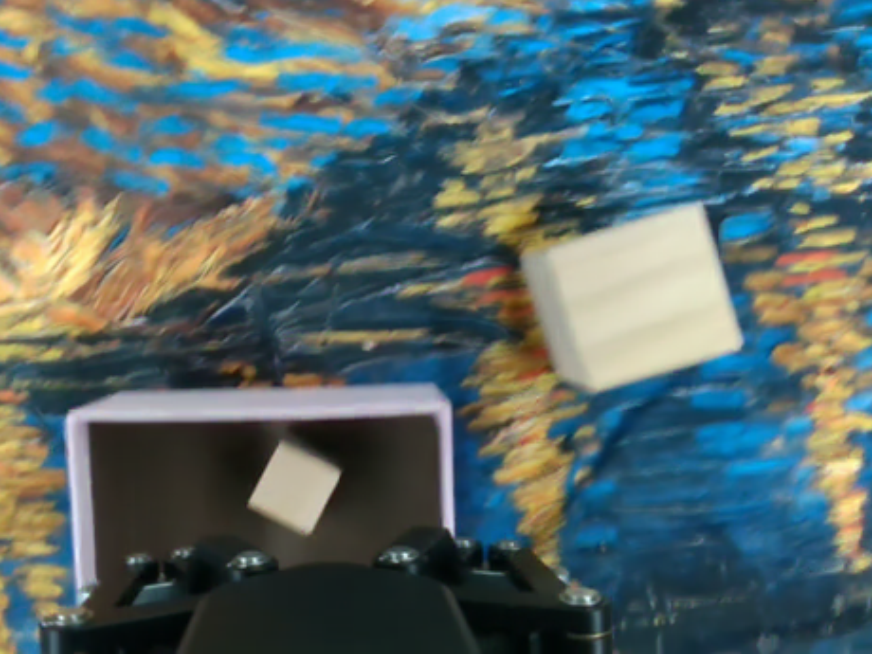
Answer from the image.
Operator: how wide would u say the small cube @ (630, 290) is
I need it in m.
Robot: 0.072
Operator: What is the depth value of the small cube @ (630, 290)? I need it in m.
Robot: 0.334
